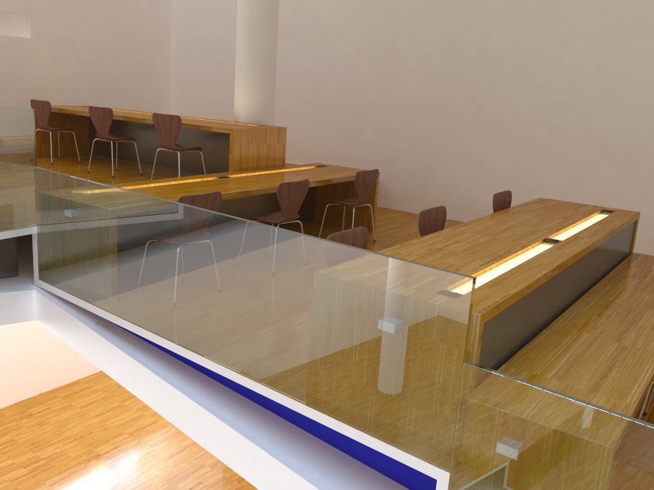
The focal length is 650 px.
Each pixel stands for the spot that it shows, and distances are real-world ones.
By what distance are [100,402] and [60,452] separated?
4.05ft

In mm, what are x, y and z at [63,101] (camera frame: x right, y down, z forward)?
(-3409, -1858, 8275)

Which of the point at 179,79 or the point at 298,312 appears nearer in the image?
the point at 298,312

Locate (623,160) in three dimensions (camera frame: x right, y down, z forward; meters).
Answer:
(2.85, -0.81, 6.31)

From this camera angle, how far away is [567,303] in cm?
362

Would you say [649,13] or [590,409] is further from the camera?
[649,13]

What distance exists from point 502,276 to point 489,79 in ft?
14.7

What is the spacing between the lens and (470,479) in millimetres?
2430

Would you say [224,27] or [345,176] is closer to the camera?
[345,176]

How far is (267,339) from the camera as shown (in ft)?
9.91

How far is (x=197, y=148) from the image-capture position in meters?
6.03

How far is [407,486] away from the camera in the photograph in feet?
9.75

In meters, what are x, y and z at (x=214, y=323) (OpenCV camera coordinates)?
(-0.56, 0.39, 3.25)

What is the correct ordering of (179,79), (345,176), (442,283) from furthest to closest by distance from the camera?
(179,79)
(345,176)
(442,283)

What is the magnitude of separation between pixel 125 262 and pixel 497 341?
2116 millimetres

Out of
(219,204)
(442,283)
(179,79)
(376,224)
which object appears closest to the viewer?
(442,283)

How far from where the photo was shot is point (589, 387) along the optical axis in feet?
8.59

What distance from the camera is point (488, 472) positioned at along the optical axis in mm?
2379

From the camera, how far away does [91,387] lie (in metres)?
9.09

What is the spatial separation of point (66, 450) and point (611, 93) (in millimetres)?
7058

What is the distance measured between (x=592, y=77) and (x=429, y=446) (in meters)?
5.01

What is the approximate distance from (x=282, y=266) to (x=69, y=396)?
7.09 metres

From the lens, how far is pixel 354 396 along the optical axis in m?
2.73
